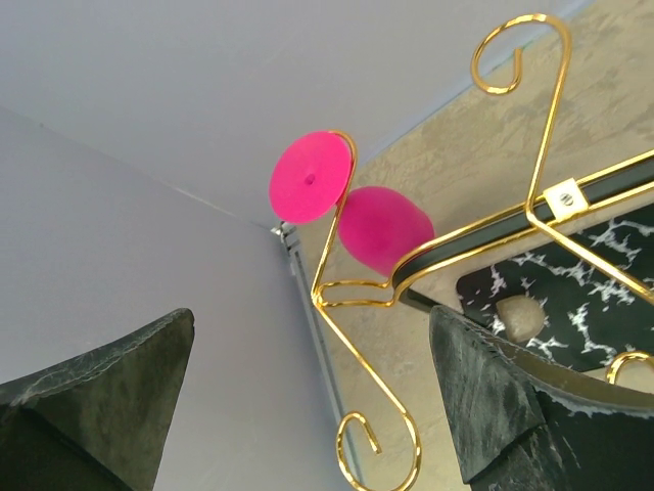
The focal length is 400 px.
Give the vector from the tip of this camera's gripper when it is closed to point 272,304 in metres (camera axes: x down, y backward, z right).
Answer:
(0.066, -0.506, -0.090)

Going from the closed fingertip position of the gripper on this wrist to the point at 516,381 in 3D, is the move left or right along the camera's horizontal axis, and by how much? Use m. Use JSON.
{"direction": "right", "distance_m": 0.046}

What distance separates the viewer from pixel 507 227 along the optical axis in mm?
222

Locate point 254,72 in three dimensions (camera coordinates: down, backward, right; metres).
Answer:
(-0.223, -0.499, -0.097)

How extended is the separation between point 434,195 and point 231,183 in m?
0.320

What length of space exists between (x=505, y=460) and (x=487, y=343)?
0.028 meters

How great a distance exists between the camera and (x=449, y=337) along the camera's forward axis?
4.94 inches

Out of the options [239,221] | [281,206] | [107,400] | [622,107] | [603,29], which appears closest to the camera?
[107,400]

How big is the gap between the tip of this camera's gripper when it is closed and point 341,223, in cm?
21.2

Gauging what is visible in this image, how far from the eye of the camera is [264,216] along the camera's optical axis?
28.83 inches

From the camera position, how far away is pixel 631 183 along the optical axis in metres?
0.194

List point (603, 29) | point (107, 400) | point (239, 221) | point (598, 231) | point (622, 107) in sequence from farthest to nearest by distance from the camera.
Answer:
point (239, 221) > point (603, 29) > point (622, 107) > point (598, 231) > point (107, 400)

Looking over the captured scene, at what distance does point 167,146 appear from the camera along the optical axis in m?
0.550

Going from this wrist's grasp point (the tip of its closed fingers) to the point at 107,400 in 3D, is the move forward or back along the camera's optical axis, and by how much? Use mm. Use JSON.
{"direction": "back", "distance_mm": 59}

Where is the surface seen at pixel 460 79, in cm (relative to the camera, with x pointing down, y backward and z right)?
(-25.2, -58.7, 19.1)

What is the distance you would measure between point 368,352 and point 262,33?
435 millimetres

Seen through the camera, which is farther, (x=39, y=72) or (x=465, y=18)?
(x=465, y=18)

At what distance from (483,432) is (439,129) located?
563 mm

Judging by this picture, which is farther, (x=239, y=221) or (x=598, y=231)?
(x=239, y=221)

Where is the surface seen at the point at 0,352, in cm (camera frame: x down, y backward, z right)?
(8.7, -33.0, -27.9)

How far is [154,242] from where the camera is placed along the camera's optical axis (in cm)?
52.5

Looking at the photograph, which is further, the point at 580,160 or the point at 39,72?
the point at 580,160

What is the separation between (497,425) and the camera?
90 millimetres

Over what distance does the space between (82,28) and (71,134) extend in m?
0.141

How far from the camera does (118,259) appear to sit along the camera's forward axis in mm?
467

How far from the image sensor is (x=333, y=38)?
19.29 inches

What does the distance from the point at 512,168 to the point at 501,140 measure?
47 millimetres
